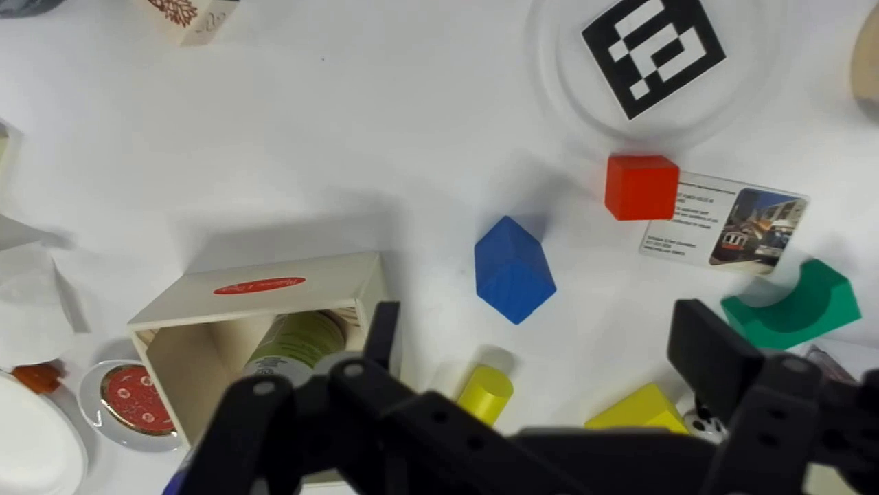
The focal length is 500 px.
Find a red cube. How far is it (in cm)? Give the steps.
Position in the image: (641, 186)
Edges: (641, 220), (642, 154)
Apparent size = sqrt((642 - 641)^2 + (220 - 154)^2) = 66 px
Physical size ≈ 3.6 cm
Depth = focal length * physical size / apparent size = 500 * 3.6 / 66 = 27.3 cm
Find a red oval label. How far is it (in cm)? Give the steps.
Position in the image: (259, 286)
Edges: (213, 293), (305, 278)
Apparent size = sqrt((305 - 213)^2 + (293 - 278)^2) = 93 px
Physical size ≈ 5.5 cm
Depth = focal length * physical size / apparent size = 500 * 5.5 / 93 = 29.6 cm
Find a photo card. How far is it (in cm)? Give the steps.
Position in the image: (728, 223)
Edges: (715, 266), (732, 180)
Apparent size = sqrt((732 - 715)^2 + (266 - 180)^2) = 88 px
Physical size ≈ 5.4 cm
Depth = focal length * physical size / apparent size = 500 * 5.4 / 88 = 30.7 cm
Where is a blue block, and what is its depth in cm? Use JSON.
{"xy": [515, 271], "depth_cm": 25.6}
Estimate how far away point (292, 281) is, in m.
0.297
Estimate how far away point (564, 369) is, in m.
0.353
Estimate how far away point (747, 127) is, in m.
0.277
